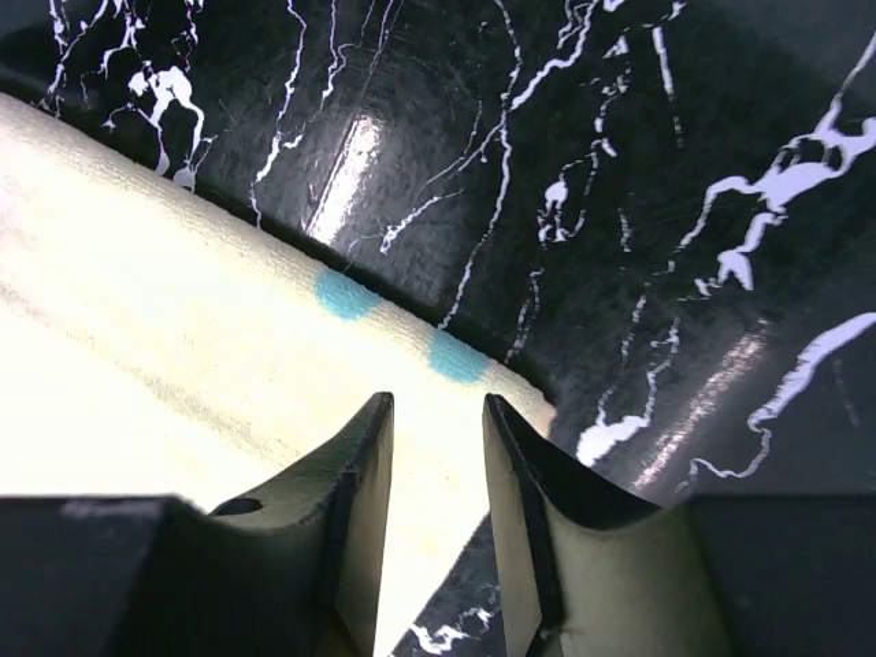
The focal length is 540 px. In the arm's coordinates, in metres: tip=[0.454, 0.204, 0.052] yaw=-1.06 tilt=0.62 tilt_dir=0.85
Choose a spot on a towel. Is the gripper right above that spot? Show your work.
Towel: at (184, 355)
Where the gripper would land: (464, 359)
Offset right in the image ≈ -0.115 m
Offset up in the image ≈ -0.007 m
Image right, in the arm's axes = (cos(yaw), sin(yaw)) = (cos(-1.06), sin(-1.06)) = (0.489, -0.872)
Image up, in the arm's axes = (-sin(yaw), cos(yaw)) = (0.872, 0.489)
Move = offset right × image right + offset up × image up = -0.115 × (0.489, -0.872) + (-0.007) × (0.872, 0.489) = (-0.062, 0.097) m
New position = tip + move = (0.454, 0.204) + (-0.062, 0.097) = (0.392, 0.301) m
Distance to move = √((-0.062)² + 0.097²) = 0.115 m
Lined up (within 0.02 m)? 0.115 ≥ 0.02, so no
